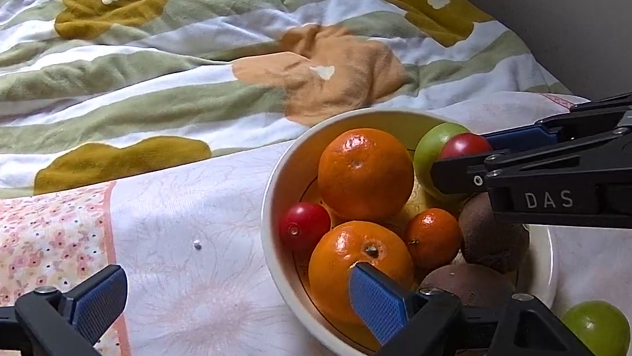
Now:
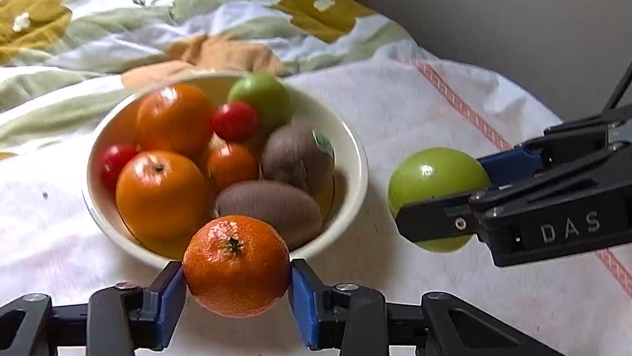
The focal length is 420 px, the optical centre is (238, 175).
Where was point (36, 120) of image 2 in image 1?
[136, 110]
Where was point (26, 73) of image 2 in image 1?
[120, 53]
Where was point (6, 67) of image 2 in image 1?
[96, 44]
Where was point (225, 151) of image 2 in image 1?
[428, 220]
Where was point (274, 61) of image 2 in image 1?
[395, 63]
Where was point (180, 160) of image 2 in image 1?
[391, 236]
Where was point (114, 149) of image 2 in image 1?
[301, 208]
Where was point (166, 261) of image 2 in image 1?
out of view
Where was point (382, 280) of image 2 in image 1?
out of view
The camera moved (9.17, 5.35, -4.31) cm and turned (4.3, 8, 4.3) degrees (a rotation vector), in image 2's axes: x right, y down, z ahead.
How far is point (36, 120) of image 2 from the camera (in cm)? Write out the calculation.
Match in image 1: (136, 110)
Lens distortion: too large to triangulate
Depth ≈ 63.2 cm
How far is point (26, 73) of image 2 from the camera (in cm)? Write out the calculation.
Match in image 1: (120, 53)
Lens distortion: too large to triangulate
Depth ≈ 71.6 cm
